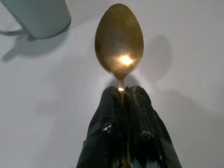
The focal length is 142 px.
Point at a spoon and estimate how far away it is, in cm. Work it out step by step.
Location: (119, 41)
Edges: (95, 53), (142, 53)
Size in pixels = 142 - 95 = 47 px
Physical size ~ 4.0 cm
Depth = focal length * physical size / size in pixels = 142 * 4.0 / 47 = 12.1 cm
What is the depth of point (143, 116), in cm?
6.6
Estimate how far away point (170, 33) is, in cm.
18.3
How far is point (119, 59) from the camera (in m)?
0.119
